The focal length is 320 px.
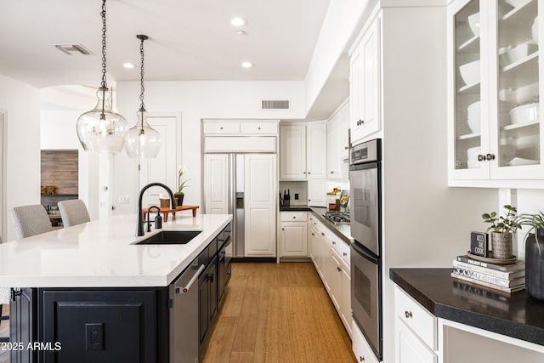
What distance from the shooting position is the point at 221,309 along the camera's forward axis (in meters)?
3.34

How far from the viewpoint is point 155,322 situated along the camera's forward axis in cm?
145

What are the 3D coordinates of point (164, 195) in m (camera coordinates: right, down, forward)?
(-1.25, 0.16, 3.72)

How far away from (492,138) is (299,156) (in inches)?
166

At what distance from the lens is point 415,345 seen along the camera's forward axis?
4.75ft

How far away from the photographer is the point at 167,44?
12.2 ft

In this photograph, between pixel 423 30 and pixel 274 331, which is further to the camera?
pixel 274 331

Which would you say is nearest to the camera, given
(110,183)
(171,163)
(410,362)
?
(410,362)

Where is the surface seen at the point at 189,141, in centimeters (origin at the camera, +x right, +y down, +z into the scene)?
(-131, -63, 509)

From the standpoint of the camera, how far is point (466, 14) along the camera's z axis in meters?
1.57

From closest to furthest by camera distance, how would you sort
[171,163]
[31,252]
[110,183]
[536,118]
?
[536,118] → [31,252] → [171,163] → [110,183]

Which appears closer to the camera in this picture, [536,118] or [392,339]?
[536,118]

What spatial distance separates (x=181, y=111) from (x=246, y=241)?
2.32 meters

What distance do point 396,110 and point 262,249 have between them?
3893 millimetres

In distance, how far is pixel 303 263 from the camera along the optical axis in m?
5.25

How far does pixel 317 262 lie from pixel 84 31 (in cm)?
385

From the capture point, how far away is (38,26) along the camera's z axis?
3268 millimetres

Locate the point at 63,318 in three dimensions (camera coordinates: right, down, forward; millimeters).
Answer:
(-932, 611, 1433)

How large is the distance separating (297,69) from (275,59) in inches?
19.1

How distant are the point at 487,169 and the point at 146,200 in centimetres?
473

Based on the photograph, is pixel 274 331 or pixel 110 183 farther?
pixel 110 183

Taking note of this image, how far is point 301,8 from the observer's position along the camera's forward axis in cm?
294

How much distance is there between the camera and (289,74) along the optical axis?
4.79 meters
